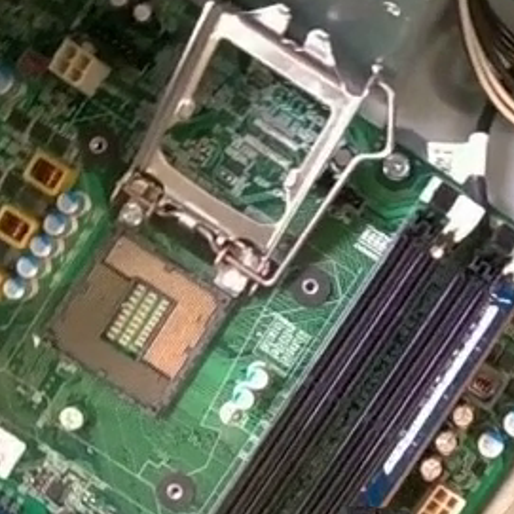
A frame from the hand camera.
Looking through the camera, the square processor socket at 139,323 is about 22 cm away.
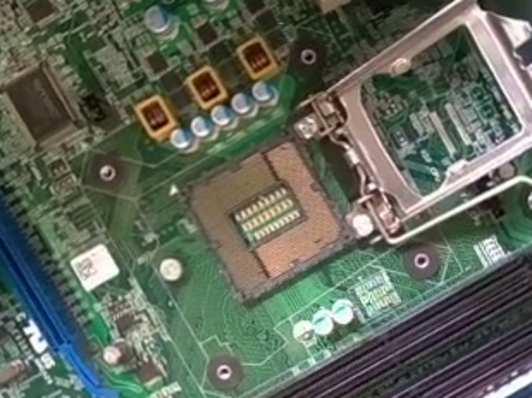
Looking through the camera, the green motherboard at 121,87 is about 22 cm away.
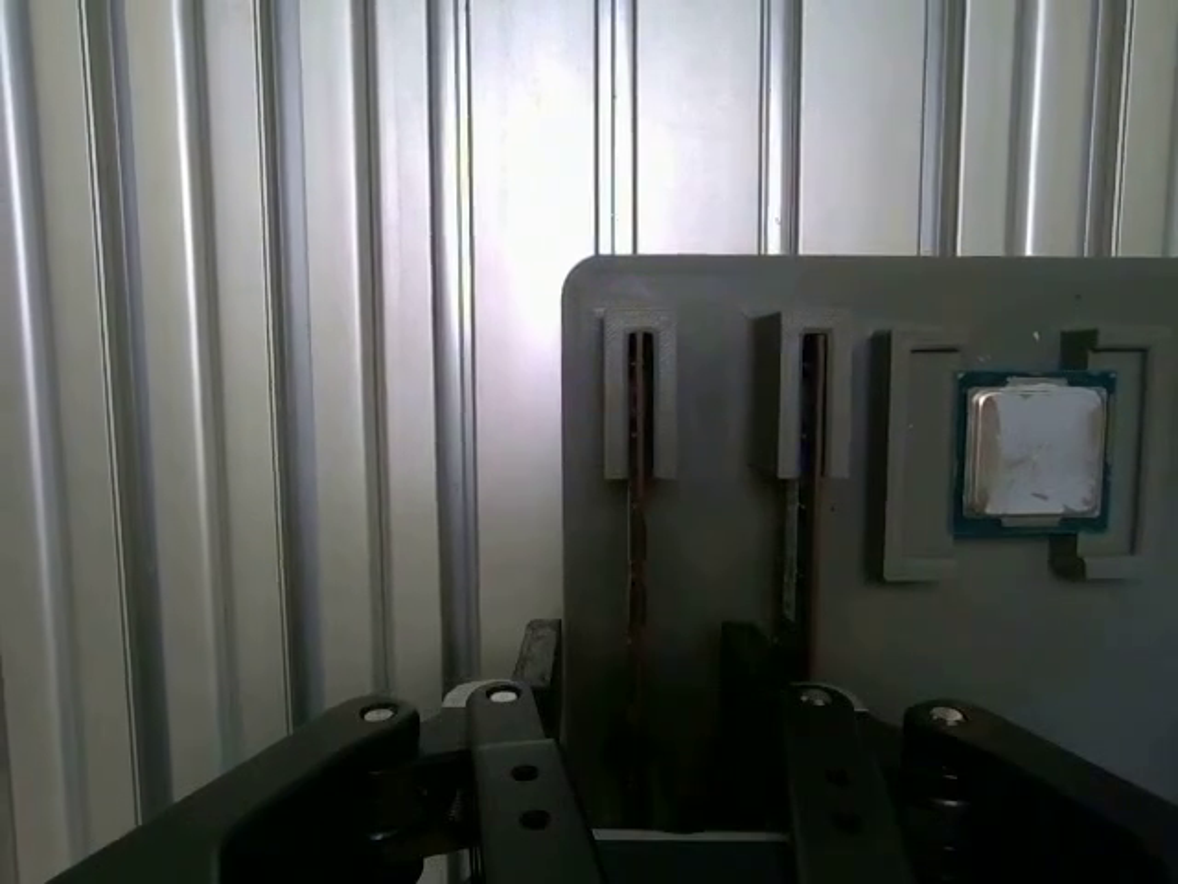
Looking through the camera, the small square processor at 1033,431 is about 16 cm away.
